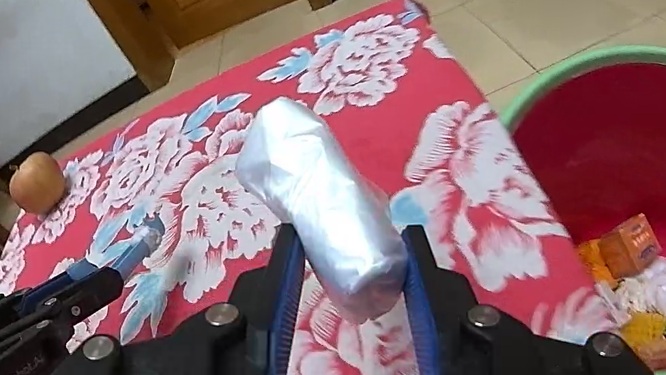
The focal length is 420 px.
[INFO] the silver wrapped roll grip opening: 2.4 centimeters
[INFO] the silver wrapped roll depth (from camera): 11.6 centimeters
